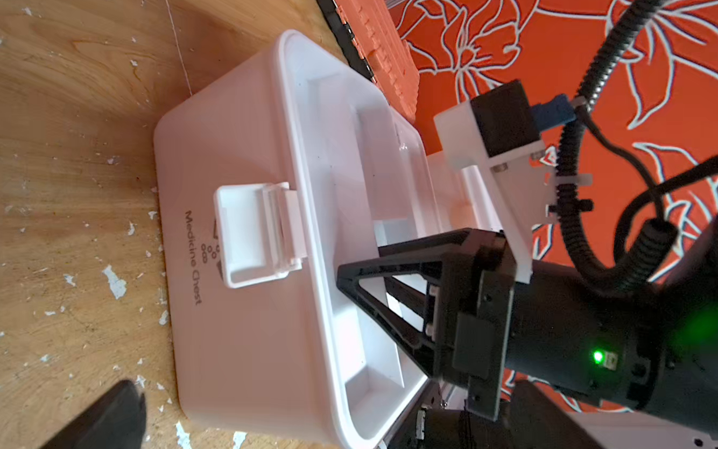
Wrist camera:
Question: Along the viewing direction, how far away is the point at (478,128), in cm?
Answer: 19.6

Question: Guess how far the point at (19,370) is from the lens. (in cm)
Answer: 16.7

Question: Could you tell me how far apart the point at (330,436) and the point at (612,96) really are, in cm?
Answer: 73.7

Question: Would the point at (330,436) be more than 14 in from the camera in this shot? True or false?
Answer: False

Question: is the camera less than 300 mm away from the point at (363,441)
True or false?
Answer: True

